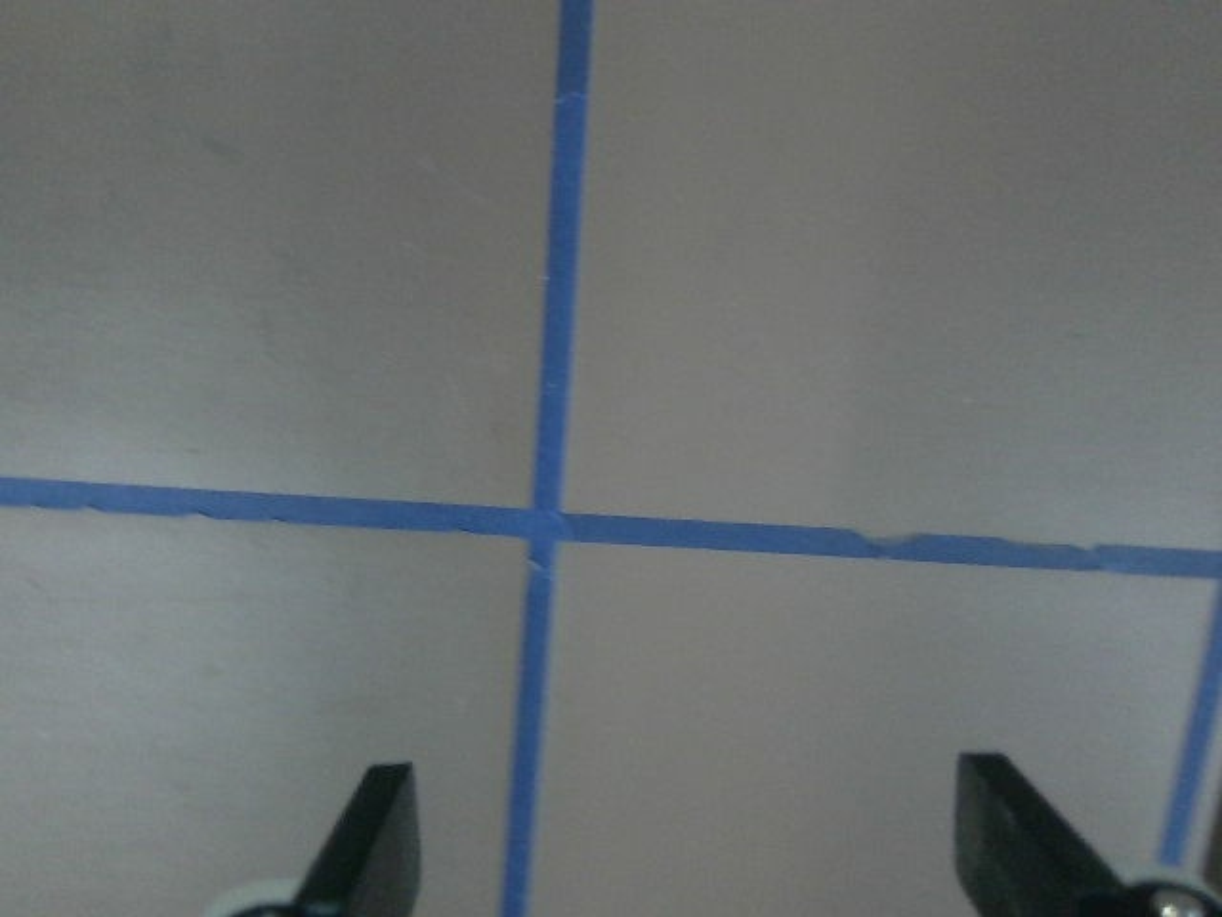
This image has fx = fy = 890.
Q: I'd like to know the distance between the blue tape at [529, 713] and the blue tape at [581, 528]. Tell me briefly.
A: Somewhere around 2.8 in.
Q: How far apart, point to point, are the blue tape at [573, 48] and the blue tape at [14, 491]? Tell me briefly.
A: About 9.2 in apart.
